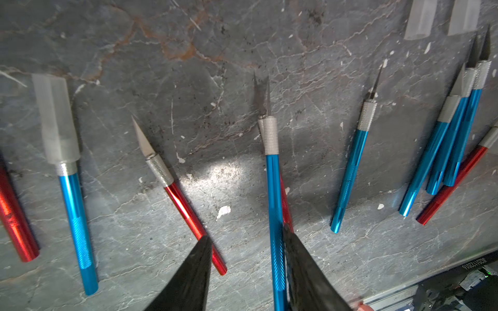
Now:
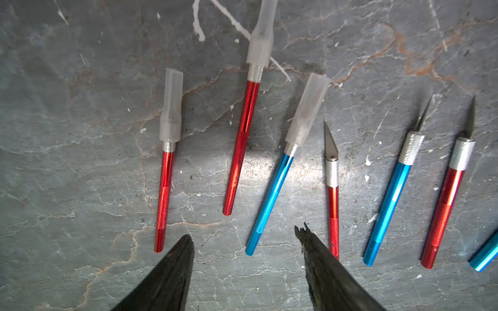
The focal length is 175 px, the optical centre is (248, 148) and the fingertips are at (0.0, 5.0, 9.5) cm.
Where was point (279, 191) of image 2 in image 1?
[85, 216]
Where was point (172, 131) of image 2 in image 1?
out of view
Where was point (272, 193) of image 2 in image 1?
[73, 222]
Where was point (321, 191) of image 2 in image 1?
[145, 202]
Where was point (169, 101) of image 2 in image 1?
out of view
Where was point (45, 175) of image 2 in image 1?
out of view
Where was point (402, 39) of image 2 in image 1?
[143, 21]
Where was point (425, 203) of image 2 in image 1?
[263, 185]
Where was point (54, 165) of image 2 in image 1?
out of view
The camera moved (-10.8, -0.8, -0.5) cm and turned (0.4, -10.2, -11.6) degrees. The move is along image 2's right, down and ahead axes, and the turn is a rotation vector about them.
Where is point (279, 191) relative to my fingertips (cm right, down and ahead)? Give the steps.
Same point in image 1: (85, 216)
Lens distortion: small
With the camera's turn undone = (85, 216) rotated by (-0.4, 10.2, 11.6) degrees = (126, 181)
Disparity in x = 126 - 279 = -153 px
Pixels from centre = 126 - 248 = -122 px
Depth = (focal length × move right - pixels from centre × move ahead) / disparity = (175 × (-10.8) - (-122) × (-0.5)) / (-153) = (-1890 - 61) / (-153) = -1951 / (-153) = 12.8 cm
Right of the camera ≈ 2.2 cm
Down from the camera ≈ 2.9 cm
From the fingertips = (right, down, depth) - fingertips = (2.2, 2.9, 12.8) - (0.0, 5.0, 9.5) = (2.2, -2.1, 3.3) cm
Would closing now pinch that exact spot? no
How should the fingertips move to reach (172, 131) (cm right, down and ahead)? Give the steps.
Same point in image 1: out of view, so can't triangulate
Depth ≈ 10.8 cm
Right of the camera = (x - centre x) × depth / focal length = (172 - 248) × 10.8 / 175 = -4.7 cm
Down from the camera = (y - centre y) × depth / focal length = (131 - 148) × 10.8 / 175 = -1.0 cm
From the fingertips = (right, down, depth) - fingertips = (-4.7, -1.0, 10.8) - (0.0, 5.0, 9.5) = (-4.7, -6.0, 1.3) cm
Would closing now pinch that exact spot? no
